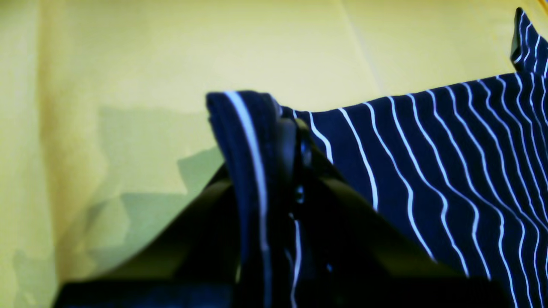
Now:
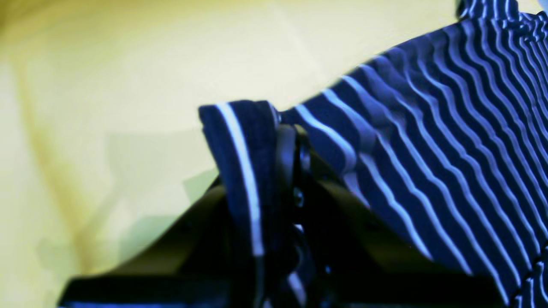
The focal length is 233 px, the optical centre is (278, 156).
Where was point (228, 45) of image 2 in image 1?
[278, 46]
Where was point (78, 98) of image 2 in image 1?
[105, 66]
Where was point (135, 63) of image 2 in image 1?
[175, 43]
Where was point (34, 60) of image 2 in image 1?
[66, 16]
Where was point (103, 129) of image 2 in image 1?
[124, 107]
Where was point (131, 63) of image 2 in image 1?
[171, 42]
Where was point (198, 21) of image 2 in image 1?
[251, 15]
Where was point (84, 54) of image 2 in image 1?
[124, 21]
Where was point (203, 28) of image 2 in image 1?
[254, 22]
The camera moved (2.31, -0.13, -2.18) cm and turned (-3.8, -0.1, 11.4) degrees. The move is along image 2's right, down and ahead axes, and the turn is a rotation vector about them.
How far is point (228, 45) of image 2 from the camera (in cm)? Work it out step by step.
Match in image 1: (278, 46)
Lens distortion: small
Corrected for the turn = (278, 46) rotated by (3.8, 0.1, -11.4) degrees = (254, 29)
Parallax in x = 254 - 228 = 26 px
Pixels from centre = 254 - 278 = -24 px
Depth = (focal length × move right - pixels from centre × move ahead) / parallax = (233 × 2.31 - (-24) × (-2.18)) / 26 = (538.23 - 52.32) / 26 = 485.91 / 26 = 18.7 cm
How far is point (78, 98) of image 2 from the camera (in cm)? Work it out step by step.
Match in image 1: (105, 66)
Lens distortion: small
Corrected for the turn = (105, 66) rotated by (3.8, 0.1, -11.4) degrees = (85, 85)
Parallax in y = 85 - 98 = -13 px
Pixels from centre = 85 - 156 = -71 px
Depth = (focal length × move down - pixels from centre × move ahead) / parallax = (233 × (-0.13) - (-71) × (-2.18)) / (-13) = (-30.29 - 154.78) / (-13) = -185.07 / (-13) = 14.2 cm
